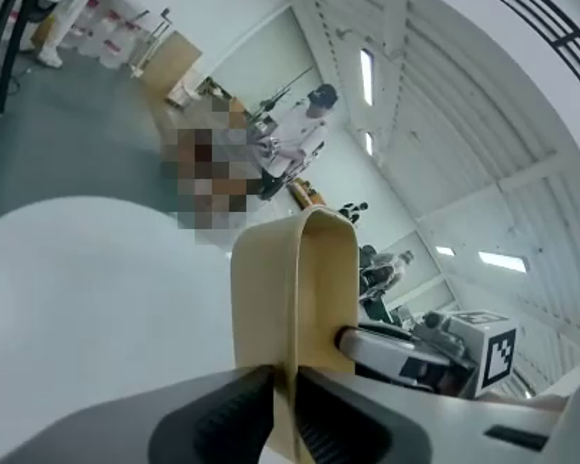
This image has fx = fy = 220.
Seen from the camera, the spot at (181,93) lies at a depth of 3.12 metres.
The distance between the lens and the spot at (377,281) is 2.91 metres.
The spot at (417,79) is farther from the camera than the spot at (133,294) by 2.12 metres.
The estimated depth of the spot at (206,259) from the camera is 0.35 metres.
